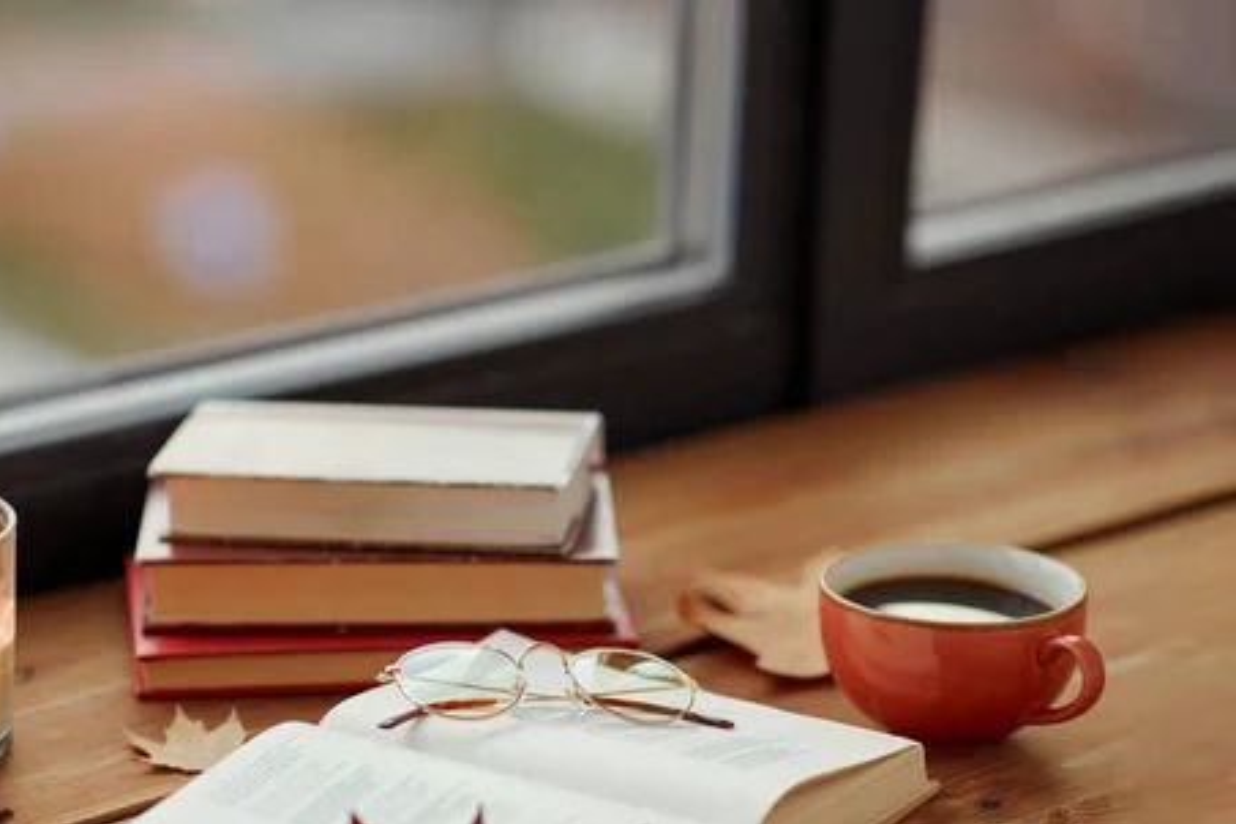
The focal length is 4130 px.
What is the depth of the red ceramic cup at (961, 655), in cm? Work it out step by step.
Endpoints: (822, 649), (1099, 649)
Actual span ≈ 9.7 cm
Apparent span = 1099 − 822 = 277 px
Distance = focal length × actual span ÷ apparent span = 4130 × 9.7 ÷ 277 = 144.6 cm
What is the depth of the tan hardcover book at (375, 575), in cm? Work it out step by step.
Endpoints: (136, 563), (619, 548)
Actual span ≈ 17.7 cm
Apparent span = √((619 − 136)² + (563 − 548)²) = 483 px
Distance = focal length × actual span ÷ apparent span = 4130 × 17.7 ÷ 483 = 151.3 cm
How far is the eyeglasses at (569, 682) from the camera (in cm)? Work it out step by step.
Endpoints: (378, 722), (735, 722)
Actual span ≈ 12.5 cm
Apparent span = 735 − 378 = 357 px
Distance = focal length × actual span ÷ apparent span = 4130 × 12.5 ÷ 357 = 144.6 cm
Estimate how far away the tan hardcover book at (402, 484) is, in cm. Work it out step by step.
Endpoints: (149, 467), (590, 484)
Actual span ≈ 16.2 cm
Apparent span = √((590 − 149)² + (484 − 467)²) = 441 px
Distance = focal length × actual span ÷ apparent span = 4130 × 16.2 ÷ 441 = 151.7 cm
